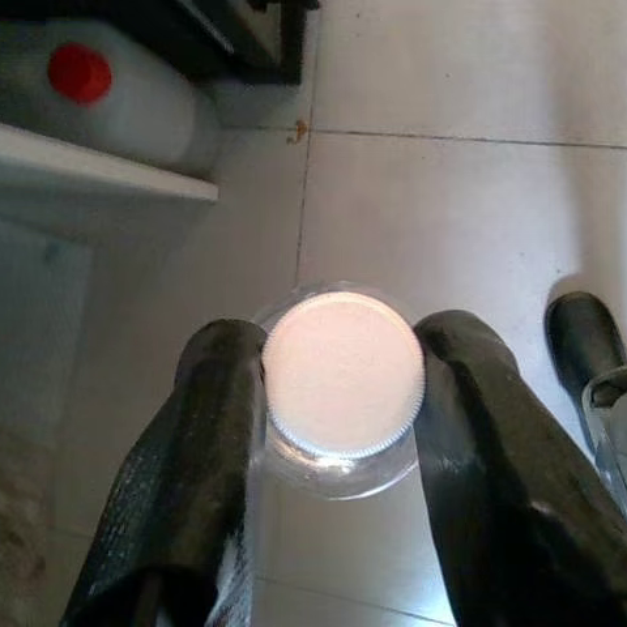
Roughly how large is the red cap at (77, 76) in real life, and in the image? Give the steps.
Actual size ≈ 4.6 cm
Opposite edges: (67, 99), (92, 48)
Apparent size = √((92 − 67)² + (99 − 48)²) = 57 px
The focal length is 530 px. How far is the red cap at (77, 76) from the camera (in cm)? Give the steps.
Distance from the camera = focal length × actual size / apparent size = 530 × 4.6 / 57 = 42.8 cm
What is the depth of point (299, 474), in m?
0.101
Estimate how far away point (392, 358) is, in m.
0.090
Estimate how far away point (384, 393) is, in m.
0.089
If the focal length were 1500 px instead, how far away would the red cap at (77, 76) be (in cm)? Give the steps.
Distance from the camera = focal length × actual size / apparent size = 1500 × 4.6 / 57 = 121.1 cm
